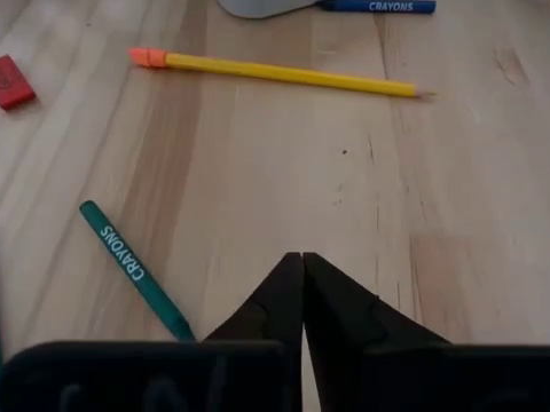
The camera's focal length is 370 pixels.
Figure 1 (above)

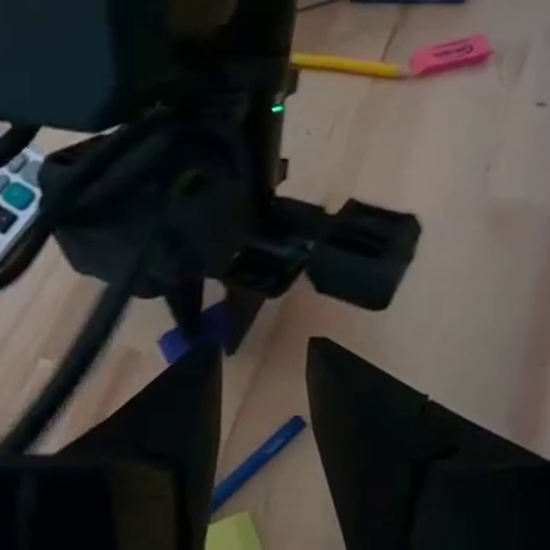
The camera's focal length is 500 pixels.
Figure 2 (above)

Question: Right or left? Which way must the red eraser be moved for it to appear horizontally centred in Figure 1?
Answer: Right

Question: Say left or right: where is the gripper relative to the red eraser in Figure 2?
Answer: Left

